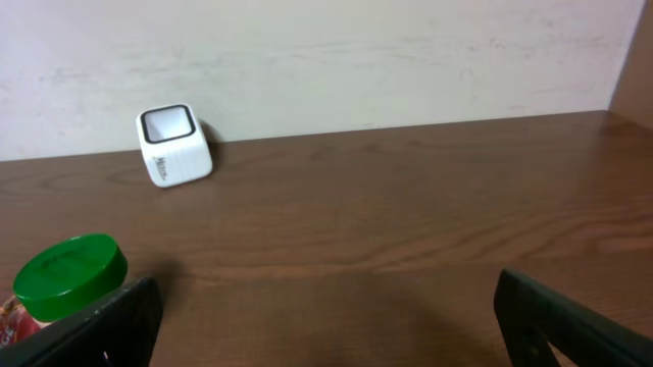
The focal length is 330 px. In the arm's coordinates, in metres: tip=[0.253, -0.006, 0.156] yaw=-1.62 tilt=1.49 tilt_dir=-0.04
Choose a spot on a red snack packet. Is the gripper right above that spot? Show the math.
Red snack packet: pixel (18, 325)
Going straight down, the gripper lands: below the picture
Error right in the picture: about -0.265 m
Error up in the picture: about 0.110 m
Picture right, in the arm's axes = (cos(yaw), sin(yaw)) = (cos(-1.62), sin(-1.62)) = (-0.049, -0.999)
Picture up, in the arm's axes = (-sin(yaw), cos(yaw)) = (0.999, -0.049)
Move = error right * picture right + error up * picture up = -0.265 * (-0.049, -0.999) + 0.110 * (0.999, -0.049) = (0.123, 0.259) m
Goal = tip + move = (0.253, -0.006) + (0.123, 0.259) = (0.376, 0.253) m
Length of the move = sqrt(0.123^2 + 0.259^2) = 0.287 m
Lined up (within 0.02 m)? 0.287 >= 0.02, so no
